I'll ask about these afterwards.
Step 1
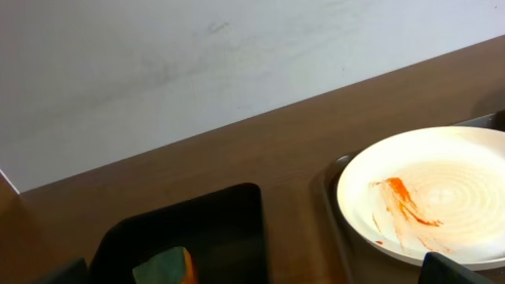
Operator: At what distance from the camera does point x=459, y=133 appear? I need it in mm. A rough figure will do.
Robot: 352 mm
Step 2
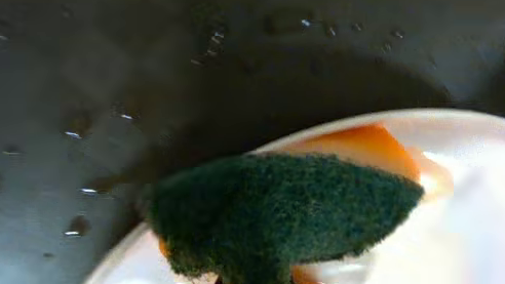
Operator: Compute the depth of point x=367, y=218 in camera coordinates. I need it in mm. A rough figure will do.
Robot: 79 mm
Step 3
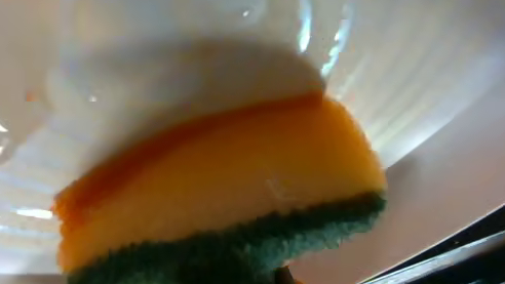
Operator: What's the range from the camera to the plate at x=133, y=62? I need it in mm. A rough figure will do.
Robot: 64 mm
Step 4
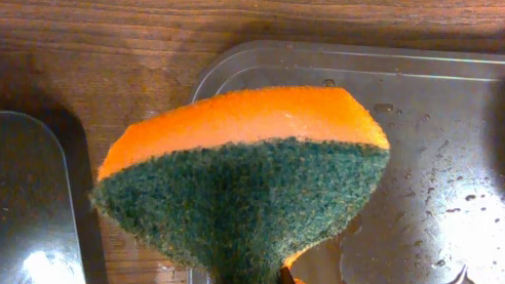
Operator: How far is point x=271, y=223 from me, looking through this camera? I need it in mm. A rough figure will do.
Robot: 73 mm
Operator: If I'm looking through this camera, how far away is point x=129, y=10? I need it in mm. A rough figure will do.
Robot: 199 mm
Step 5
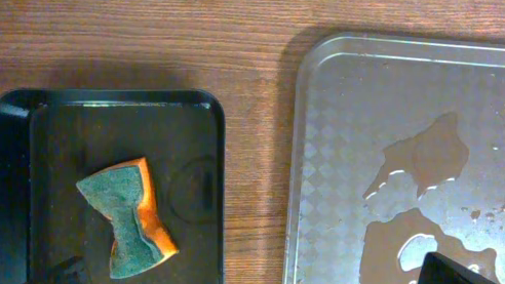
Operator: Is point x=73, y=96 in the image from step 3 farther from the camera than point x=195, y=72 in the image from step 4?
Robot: No
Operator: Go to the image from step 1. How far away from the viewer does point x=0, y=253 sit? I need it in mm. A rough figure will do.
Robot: 514 mm
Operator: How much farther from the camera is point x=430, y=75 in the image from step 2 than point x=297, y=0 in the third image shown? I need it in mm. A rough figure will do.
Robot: 33 mm
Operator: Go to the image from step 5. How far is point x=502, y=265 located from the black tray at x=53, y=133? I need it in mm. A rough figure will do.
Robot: 445 mm
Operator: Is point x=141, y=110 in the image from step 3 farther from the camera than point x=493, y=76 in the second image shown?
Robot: No
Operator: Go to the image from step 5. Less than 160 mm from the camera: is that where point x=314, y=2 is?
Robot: No
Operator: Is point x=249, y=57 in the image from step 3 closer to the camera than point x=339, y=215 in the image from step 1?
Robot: Yes
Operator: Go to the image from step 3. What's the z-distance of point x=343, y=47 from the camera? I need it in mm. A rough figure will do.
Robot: 76 mm
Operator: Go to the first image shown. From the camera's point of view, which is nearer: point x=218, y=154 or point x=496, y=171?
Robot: Point x=496, y=171
